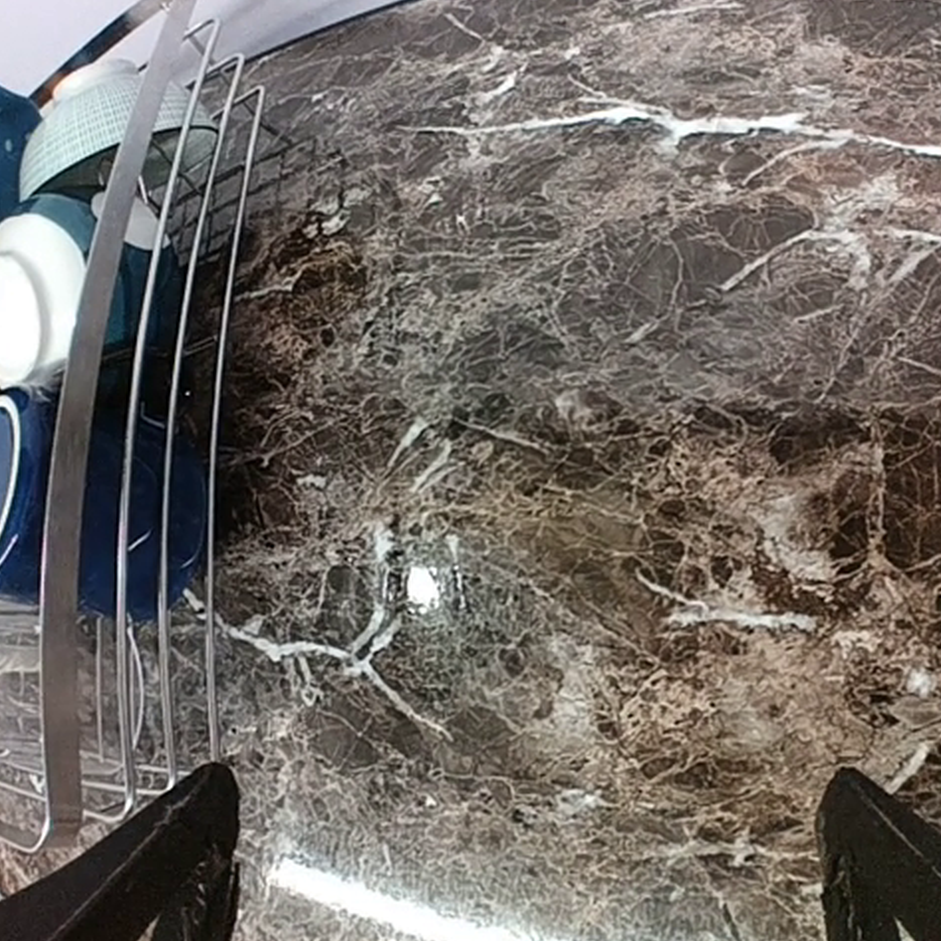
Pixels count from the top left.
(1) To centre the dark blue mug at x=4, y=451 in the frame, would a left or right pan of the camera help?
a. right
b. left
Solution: b. left
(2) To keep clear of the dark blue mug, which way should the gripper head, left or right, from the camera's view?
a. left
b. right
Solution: b. right
